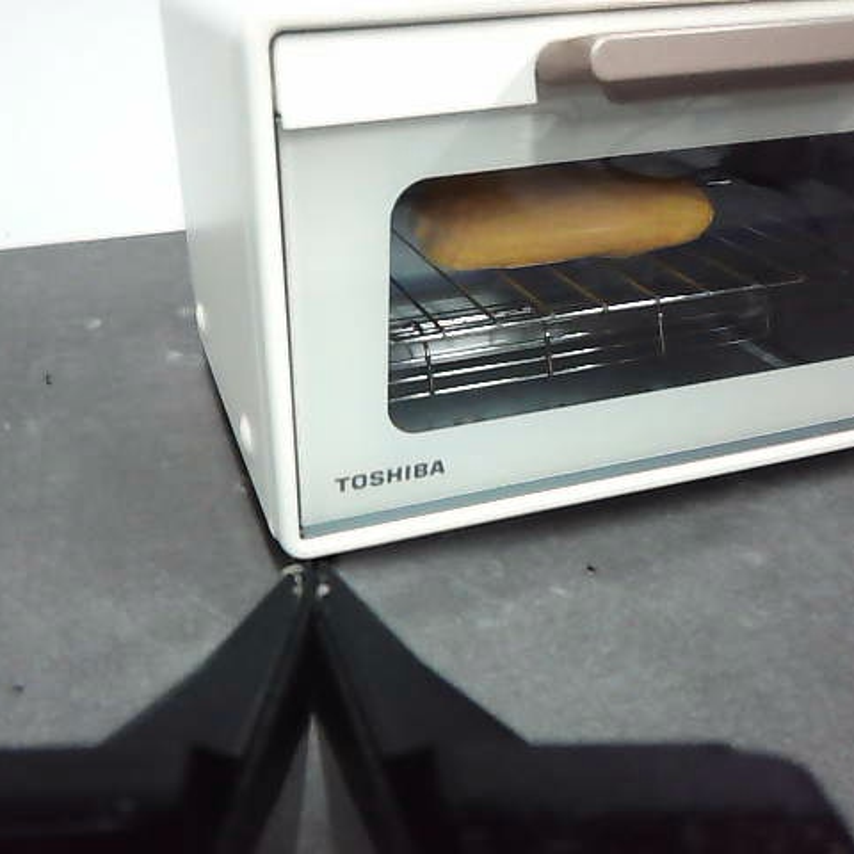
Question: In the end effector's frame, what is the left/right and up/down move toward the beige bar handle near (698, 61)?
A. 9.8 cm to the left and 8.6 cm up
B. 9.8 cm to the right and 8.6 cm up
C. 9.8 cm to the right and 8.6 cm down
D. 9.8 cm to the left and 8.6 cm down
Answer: B

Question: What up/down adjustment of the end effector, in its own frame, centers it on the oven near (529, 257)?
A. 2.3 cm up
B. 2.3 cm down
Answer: A

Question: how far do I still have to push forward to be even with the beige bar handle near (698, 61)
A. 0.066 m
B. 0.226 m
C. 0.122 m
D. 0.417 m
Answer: C

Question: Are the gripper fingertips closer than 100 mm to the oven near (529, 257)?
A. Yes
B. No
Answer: B

